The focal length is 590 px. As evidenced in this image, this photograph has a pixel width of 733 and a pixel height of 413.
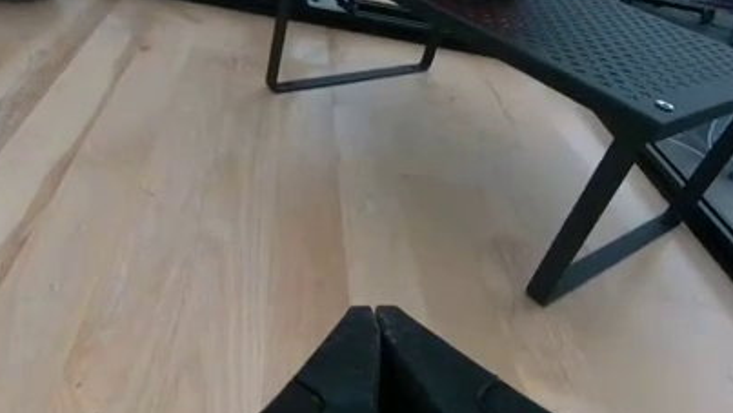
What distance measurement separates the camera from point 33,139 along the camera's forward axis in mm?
394

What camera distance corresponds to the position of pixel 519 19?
0.401m

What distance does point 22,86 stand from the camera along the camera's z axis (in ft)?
1.466

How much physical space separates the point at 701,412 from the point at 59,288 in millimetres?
362

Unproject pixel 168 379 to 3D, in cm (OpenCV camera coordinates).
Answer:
(-9.5, 8.3, 27.0)

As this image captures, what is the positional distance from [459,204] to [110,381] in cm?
28.6

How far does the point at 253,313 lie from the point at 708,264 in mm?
361

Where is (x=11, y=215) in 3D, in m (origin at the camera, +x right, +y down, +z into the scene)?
(-0.211, 0.005, 0.331)

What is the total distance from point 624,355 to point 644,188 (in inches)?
9.42

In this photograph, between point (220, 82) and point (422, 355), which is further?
point (220, 82)

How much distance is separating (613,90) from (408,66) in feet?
1.168

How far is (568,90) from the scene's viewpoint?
1.093 ft

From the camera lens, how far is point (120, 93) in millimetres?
473

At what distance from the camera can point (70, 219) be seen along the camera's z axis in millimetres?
340

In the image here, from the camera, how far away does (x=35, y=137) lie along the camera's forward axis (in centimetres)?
39.6

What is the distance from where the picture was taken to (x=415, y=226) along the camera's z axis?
0.421m

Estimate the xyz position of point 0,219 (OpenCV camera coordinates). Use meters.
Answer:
(-0.215, 0.007, 0.326)

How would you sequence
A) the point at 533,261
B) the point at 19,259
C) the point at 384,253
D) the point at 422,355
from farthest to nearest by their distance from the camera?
1. the point at 533,261
2. the point at 384,253
3. the point at 19,259
4. the point at 422,355

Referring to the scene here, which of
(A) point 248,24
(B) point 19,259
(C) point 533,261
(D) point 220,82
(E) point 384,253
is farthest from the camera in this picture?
(A) point 248,24

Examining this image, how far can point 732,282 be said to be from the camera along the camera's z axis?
462mm

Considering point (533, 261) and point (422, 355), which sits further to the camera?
point (533, 261)

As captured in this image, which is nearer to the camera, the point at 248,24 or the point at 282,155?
the point at 282,155

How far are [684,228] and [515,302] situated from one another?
221 millimetres
